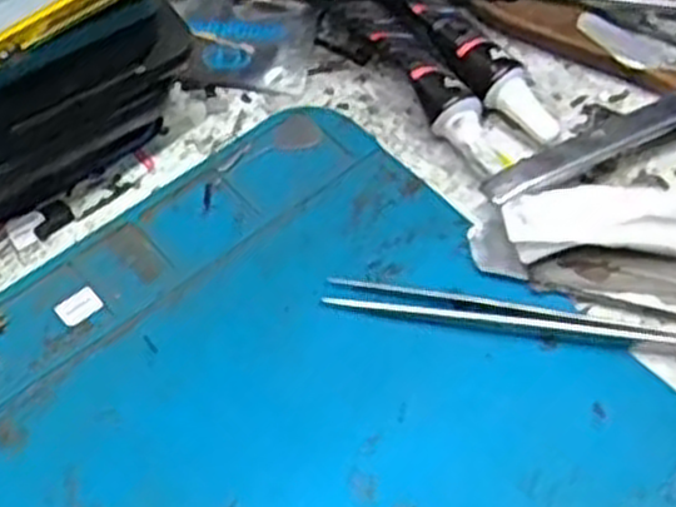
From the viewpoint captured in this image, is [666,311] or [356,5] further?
[356,5]

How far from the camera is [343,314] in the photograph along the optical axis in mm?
289

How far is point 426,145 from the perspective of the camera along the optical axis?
32.7 centimetres

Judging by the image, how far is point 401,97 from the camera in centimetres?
33.8

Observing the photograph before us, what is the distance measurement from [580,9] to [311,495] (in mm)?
194

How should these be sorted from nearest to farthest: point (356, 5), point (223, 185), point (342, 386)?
point (342, 386) < point (223, 185) < point (356, 5)

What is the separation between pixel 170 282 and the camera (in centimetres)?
29.5

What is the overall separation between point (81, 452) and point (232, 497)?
0.141 ft

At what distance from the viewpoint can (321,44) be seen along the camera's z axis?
35.4 centimetres

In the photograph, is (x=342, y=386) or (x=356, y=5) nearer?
(x=342, y=386)

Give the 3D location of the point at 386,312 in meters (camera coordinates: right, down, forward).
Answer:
(0.013, 0.017, 0.289)

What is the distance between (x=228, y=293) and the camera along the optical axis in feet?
0.96

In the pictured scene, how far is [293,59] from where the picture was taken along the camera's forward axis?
347mm

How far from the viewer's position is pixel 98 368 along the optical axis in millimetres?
279

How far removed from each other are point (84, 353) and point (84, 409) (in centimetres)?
1.8

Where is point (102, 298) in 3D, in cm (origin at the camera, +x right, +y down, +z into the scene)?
(-7.1, 1.4, 29.2)

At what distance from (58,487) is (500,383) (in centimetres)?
12.3

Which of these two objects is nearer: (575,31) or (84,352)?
(84,352)

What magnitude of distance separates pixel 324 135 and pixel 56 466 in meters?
0.14

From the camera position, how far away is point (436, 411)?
275 mm

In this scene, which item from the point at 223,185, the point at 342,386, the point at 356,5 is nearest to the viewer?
the point at 342,386

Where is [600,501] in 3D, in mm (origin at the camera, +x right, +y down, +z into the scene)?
(66, 63, 263)

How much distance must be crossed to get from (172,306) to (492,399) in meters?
0.10
